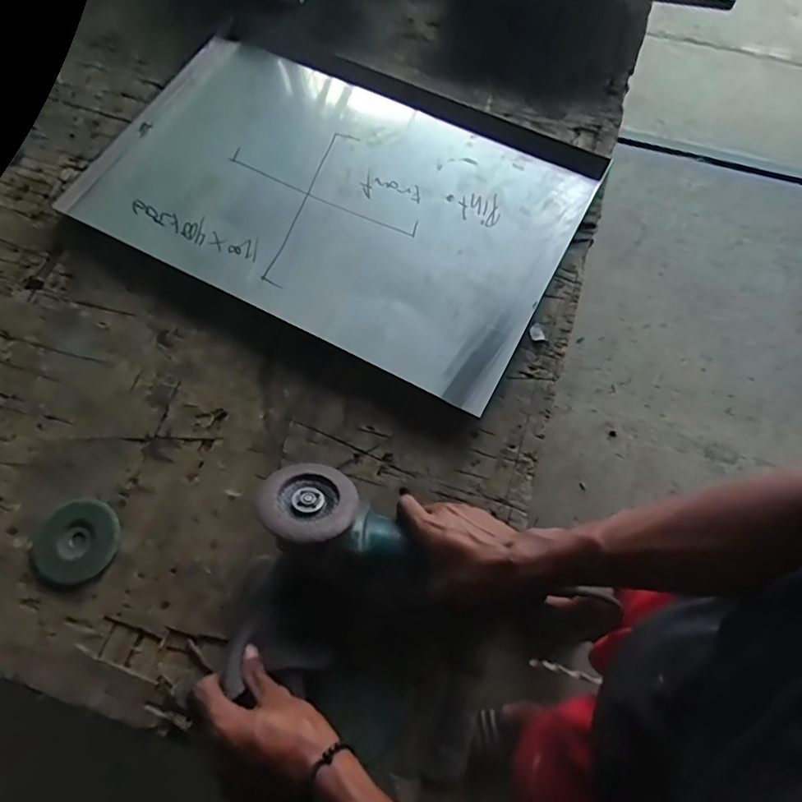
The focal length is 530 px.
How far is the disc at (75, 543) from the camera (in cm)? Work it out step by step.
Edges: (32, 543), (119, 543)
Real size ≈ 9.3 cm
Size in the image = 119 − 32 = 87 px
Depth = focal length × real size / size in the image = 530 × 9.3 / 87 = 56.7 cm
